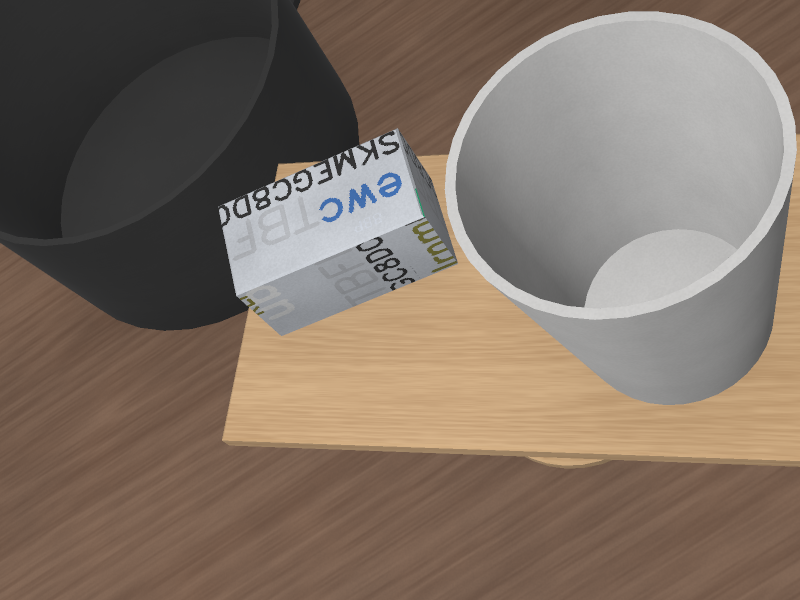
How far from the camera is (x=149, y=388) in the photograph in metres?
0.567

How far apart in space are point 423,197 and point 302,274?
0.049 metres

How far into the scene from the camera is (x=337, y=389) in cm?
43.8

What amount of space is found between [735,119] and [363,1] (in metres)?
0.313

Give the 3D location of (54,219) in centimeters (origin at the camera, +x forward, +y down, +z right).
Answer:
(61.8, -4.0, -17.3)

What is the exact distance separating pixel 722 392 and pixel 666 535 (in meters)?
0.090

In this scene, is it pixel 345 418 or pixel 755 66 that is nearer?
pixel 755 66

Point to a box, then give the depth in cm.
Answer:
[336, 234], 41.8 cm

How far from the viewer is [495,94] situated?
1.124ft

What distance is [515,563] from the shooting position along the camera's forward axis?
473 mm

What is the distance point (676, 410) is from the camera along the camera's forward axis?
39.1cm

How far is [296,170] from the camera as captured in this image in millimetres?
485

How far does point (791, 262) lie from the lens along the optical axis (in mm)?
398

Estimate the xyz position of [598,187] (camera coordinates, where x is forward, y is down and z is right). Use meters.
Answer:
(0.391, -0.036, 0.063)

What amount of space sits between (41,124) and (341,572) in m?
0.277

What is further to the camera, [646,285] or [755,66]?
[646,285]

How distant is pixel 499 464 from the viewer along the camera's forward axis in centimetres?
49.2

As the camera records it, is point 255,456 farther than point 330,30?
No
